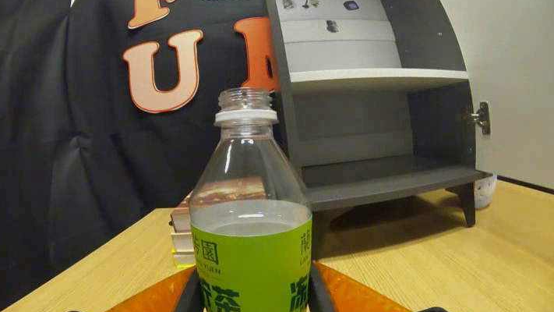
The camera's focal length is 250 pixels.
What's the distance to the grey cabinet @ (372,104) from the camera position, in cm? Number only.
57.3

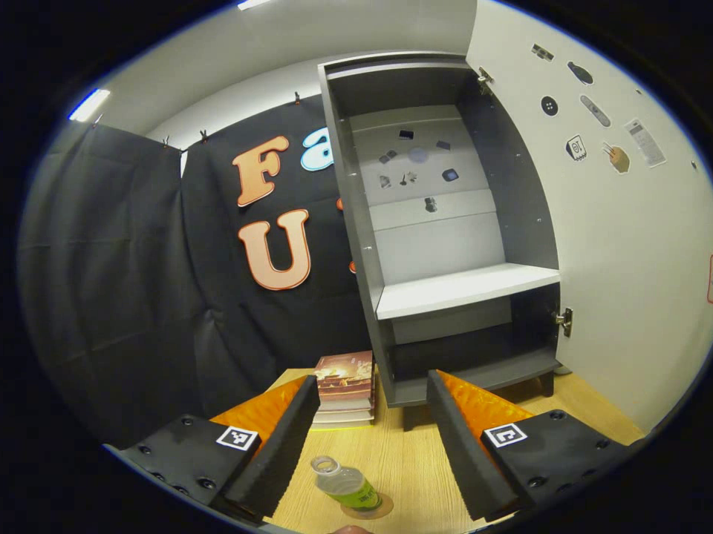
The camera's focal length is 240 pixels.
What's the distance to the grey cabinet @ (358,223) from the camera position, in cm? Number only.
36.6

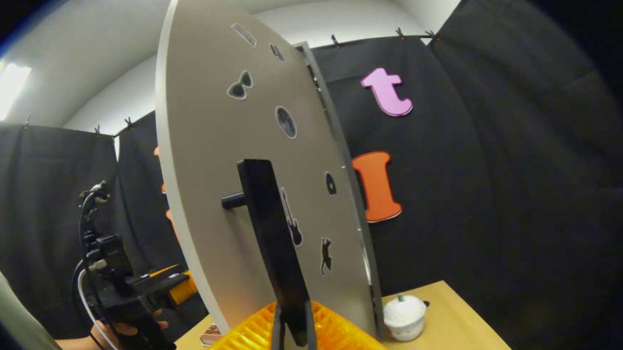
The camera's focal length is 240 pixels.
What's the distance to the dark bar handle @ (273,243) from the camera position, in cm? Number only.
10.7

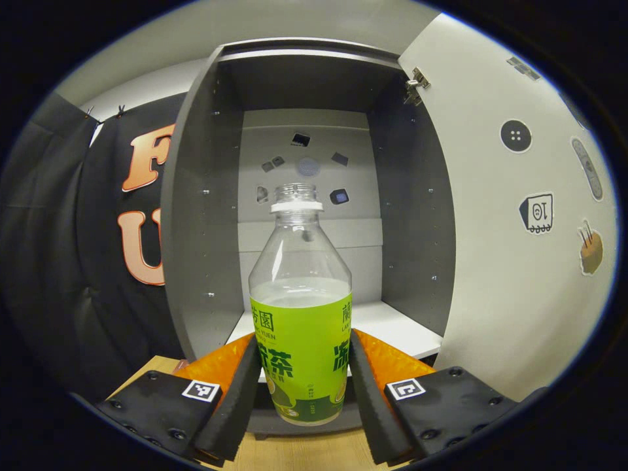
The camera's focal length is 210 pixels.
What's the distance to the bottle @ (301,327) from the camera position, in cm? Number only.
9.1

